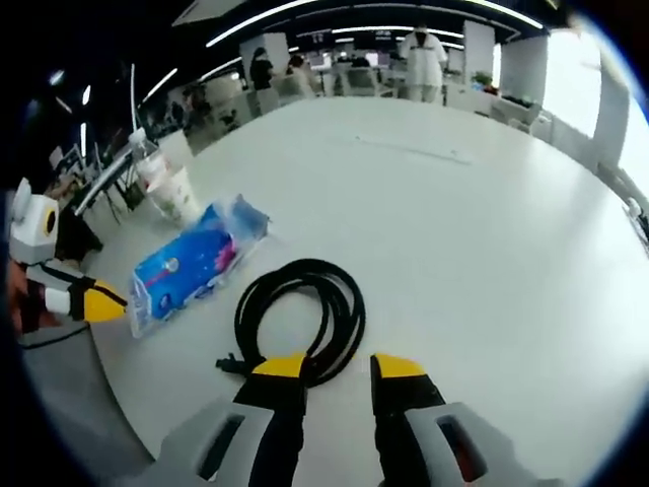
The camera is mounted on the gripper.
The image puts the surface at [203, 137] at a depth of 3.14 m.
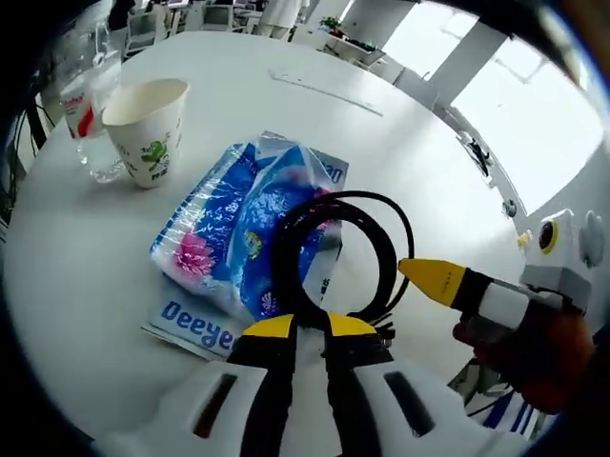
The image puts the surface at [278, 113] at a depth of 0.26 m.
